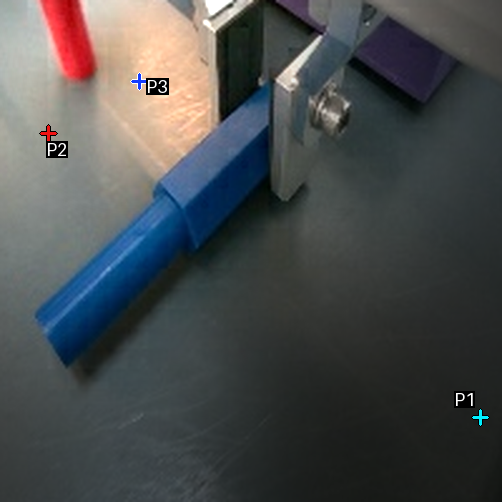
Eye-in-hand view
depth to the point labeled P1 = 4.6 inches
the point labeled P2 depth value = 6.1 inches
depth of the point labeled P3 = 6.8 inches
